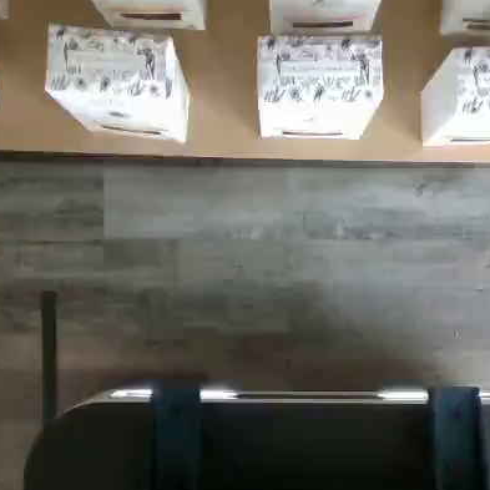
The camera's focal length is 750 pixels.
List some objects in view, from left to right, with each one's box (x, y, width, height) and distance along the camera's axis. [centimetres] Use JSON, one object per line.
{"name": "white patterned box", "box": [46, 25, 144, 117], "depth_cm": 73.2}
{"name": "white patterned box", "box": [258, 36, 126, 104], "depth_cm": 73.2}

